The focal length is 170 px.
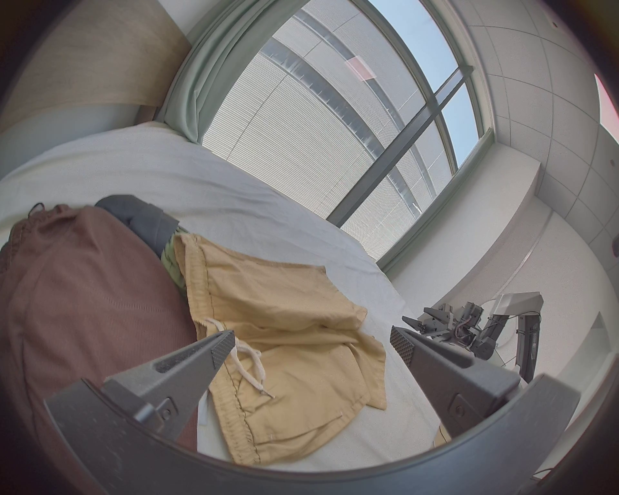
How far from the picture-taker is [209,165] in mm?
640

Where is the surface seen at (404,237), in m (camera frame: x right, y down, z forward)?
(1.170, -0.134, 1.885)

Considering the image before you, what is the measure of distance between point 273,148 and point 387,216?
4.459ft

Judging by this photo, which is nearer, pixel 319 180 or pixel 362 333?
pixel 362 333

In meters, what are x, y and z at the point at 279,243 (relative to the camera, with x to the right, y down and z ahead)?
(-0.098, -0.014, 0.539)

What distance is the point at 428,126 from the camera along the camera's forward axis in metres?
1.213

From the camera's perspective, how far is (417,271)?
1.837 metres

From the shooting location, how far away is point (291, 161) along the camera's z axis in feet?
3.802

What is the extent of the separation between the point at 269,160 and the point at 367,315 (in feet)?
3.721

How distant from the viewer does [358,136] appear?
1194mm

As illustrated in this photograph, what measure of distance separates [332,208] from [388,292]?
93.4cm

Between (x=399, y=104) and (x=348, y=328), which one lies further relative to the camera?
(x=399, y=104)

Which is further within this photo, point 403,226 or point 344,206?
point 403,226

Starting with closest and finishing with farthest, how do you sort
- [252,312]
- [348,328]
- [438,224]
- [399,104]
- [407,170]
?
1. [252,312]
2. [348,328]
3. [399,104]
4. [407,170]
5. [438,224]

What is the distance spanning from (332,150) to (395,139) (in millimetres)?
683

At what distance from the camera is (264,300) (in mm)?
236

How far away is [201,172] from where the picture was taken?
20.88 inches

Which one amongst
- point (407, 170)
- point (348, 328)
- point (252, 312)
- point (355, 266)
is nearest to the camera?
point (252, 312)

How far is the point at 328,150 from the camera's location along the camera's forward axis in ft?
3.939

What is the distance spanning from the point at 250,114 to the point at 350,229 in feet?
4.368

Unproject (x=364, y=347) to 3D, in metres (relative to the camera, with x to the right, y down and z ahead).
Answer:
(0.147, 0.268, 0.393)

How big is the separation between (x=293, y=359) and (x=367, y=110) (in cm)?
161.1

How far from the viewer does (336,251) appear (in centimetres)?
91.3
